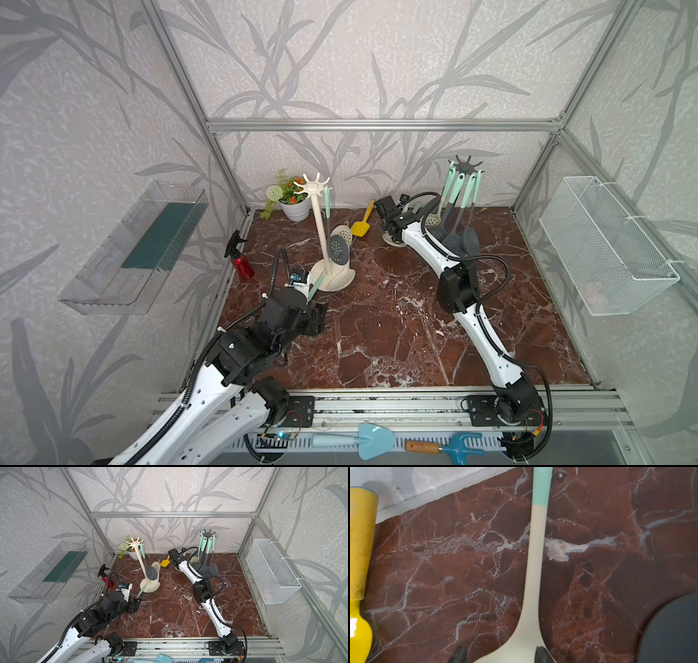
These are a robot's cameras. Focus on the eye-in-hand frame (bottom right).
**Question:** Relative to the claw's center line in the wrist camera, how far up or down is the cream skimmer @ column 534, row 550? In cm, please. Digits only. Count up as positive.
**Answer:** +2.5

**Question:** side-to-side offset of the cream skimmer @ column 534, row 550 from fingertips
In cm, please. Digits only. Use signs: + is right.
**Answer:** +3.0

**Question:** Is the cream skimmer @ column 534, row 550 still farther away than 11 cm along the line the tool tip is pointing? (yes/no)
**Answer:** No.

